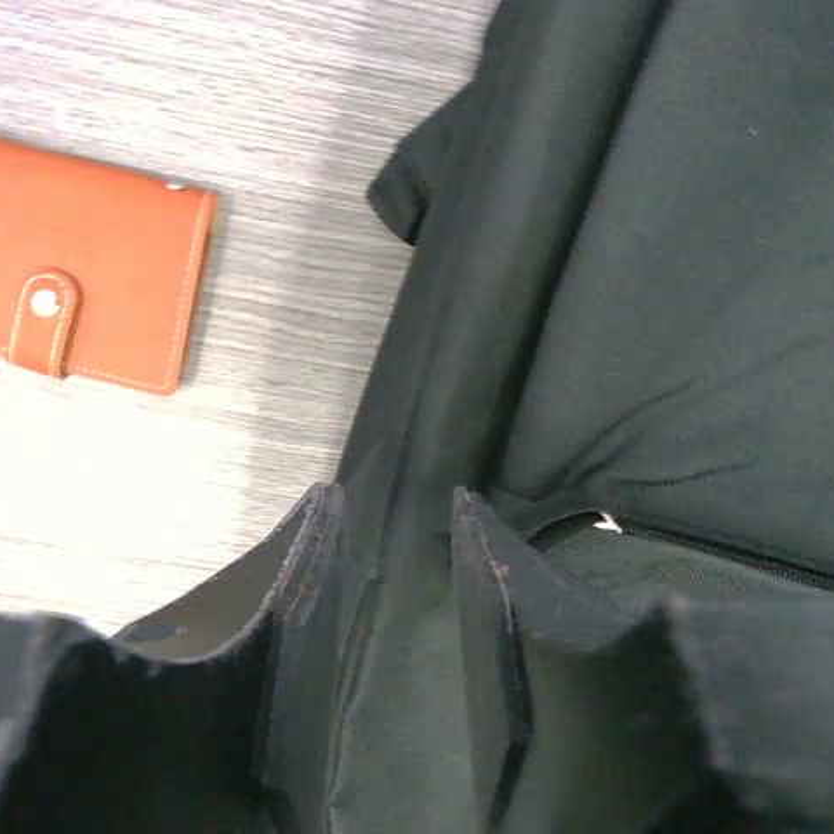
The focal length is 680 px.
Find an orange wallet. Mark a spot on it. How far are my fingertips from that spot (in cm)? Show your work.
Where the fingertips would meet: pixel (398, 504), depth ≈ 14.9 cm
Orange wallet: pixel (61, 258), depth ≈ 25.3 cm
Forward = object depth - fingertip depth = 25.3 - 14.9 = 10.4 cm
Right of the fingertips ≈ -12.8 cm
Down from the fingertips ≈ -7.9 cm
Total distance = √(forward² + right² + down²) = √(10.4² + (-12.8)² + (-7.9)²) = 18.3 cm
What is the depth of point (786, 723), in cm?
3.2
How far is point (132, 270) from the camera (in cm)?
25.5
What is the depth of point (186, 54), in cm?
25.7
